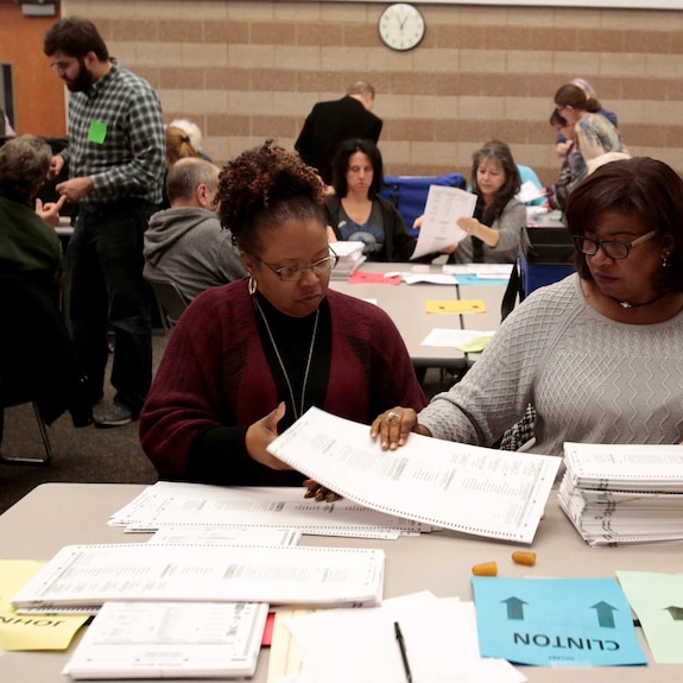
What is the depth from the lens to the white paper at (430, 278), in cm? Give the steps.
Edges: (401, 279), (457, 279)
Physical size parallel to the image plane: about 23.6 cm
Apparent size = 457 - 401 = 56 px
Focal length: about 990 px
Distance = focal length * physical size / apparent size = 990 * 23.6 / 56 = 417.2 cm
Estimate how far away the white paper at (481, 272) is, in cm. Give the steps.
Edges: (442, 272), (511, 272)
Physical size parallel to the image plane: about 31.2 cm
Apparent size = 511 - 442 = 69 px
Distance = focal length * physical size / apparent size = 990 * 31.2 / 69 = 447.7 cm
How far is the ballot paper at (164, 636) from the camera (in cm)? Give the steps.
Edges: (79, 641), (261, 640)
Physical size parallel to the image plane: about 22.0 cm
Apparent size = sqrt((261 - 79)^2 + (641 - 640)^2) = 182 px
Distance = focal length * physical size / apparent size = 990 * 22.0 / 182 = 119.7 cm
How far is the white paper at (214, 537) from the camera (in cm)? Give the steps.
Edges: (152, 534), (300, 537)
Physical size parallel to the image plane: about 22.4 cm
Apparent size = sqrt((300 - 152)^2 + (537 - 534)^2) = 148 px
Distance = focal length * physical size / apparent size = 990 * 22.4 / 148 = 149.8 cm
